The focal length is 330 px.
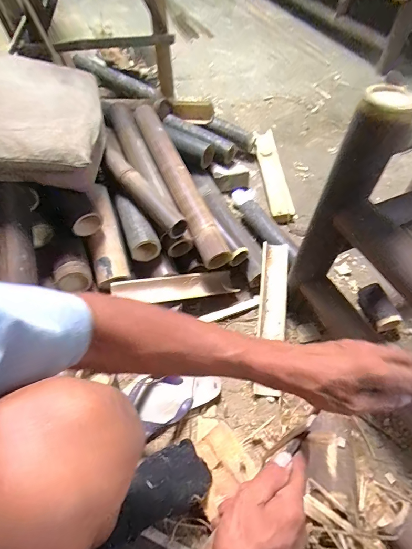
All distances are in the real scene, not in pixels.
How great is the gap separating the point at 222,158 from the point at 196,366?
808 millimetres

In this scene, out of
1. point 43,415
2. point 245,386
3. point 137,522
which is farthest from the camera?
point 245,386

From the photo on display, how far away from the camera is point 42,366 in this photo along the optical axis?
0.259m

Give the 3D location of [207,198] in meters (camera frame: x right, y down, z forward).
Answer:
(0.005, -0.216, 0.947)

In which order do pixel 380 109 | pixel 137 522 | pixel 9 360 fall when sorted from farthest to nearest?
1. pixel 137 522
2. pixel 380 109
3. pixel 9 360

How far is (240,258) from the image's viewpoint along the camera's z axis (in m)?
0.821

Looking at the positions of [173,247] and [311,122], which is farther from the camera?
[311,122]

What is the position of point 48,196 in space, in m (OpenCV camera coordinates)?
(-0.328, -0.164, 0.693)

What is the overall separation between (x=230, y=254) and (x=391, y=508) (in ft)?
1.839

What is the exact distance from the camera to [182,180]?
0.827 m

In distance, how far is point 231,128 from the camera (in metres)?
1.118

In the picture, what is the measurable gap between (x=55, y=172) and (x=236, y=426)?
606mm

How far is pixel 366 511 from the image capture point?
1.886ft

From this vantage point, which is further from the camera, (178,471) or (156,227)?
(156,227)

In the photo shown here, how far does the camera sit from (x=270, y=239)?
34.52 inches

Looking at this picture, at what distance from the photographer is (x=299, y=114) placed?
4.468 feet

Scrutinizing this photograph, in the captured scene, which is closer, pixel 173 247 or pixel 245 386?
pixel 245 386

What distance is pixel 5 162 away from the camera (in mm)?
600

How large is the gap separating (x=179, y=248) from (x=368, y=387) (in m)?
0.548

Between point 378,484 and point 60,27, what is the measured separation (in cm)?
175.3

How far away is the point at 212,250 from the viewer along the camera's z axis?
74.4 centimetres

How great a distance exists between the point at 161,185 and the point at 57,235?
0.276 m

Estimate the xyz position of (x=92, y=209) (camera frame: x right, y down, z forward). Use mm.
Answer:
(-240, -137, 704)
